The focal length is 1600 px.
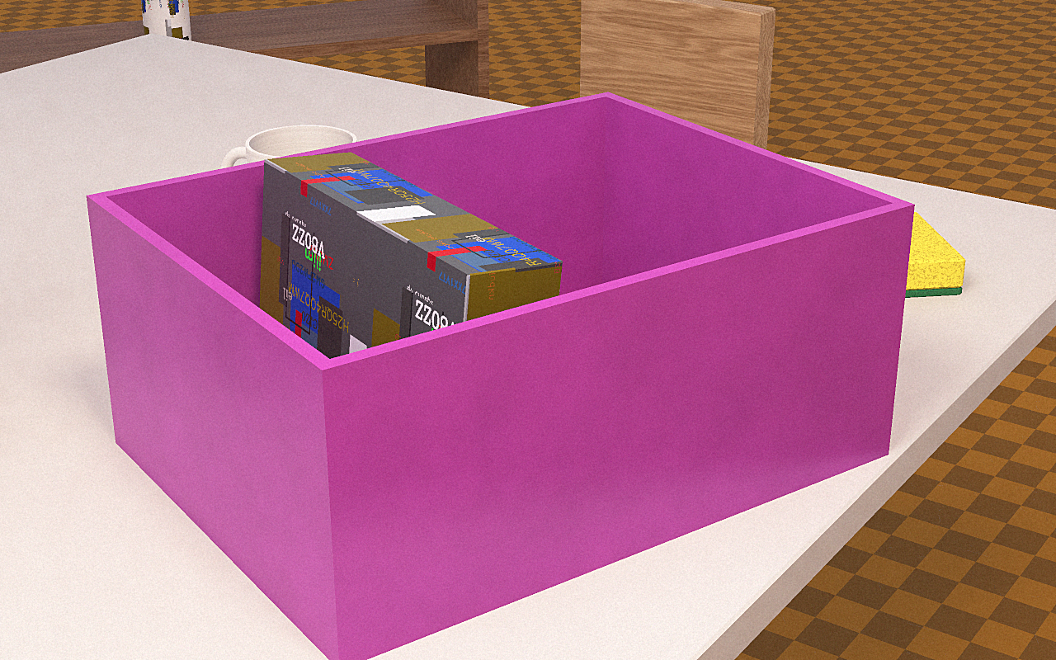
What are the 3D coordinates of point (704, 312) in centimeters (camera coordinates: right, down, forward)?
(9.8, -1.0, 88.4)

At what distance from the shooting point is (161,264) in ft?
2.93

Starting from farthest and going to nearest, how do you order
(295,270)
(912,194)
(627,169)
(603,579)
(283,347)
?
1. (912,194)
2. (627,169)
3. (295,270)
4. (603,579)
5. (283,347)

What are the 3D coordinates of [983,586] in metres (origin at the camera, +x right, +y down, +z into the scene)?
(0.591, 0.332, 2.075)

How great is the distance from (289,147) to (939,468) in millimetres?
1343

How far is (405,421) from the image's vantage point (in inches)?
31.00

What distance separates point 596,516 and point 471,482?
3.77 inches

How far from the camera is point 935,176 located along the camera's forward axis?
3577mm

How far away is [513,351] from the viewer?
0.81 metres

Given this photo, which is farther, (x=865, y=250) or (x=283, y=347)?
(x=865, y=250)

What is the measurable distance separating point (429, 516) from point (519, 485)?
0.183 feet

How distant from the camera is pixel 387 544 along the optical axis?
808 millimetres

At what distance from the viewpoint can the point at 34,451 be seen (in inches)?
40.59

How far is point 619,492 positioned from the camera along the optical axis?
2.932ft

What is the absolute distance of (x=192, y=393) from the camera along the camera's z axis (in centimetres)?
90.0

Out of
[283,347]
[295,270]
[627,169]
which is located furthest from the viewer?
[627,169]

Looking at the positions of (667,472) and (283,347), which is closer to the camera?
(283,347)

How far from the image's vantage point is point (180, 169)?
1.55 m

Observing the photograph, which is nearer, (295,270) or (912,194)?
(295,270)

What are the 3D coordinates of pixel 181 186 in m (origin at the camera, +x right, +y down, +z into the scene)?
(-0.216, -0.089, 0.997)

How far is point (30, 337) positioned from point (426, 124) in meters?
0.60

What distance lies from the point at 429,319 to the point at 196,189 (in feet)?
0.73

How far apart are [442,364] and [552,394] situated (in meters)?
0.08
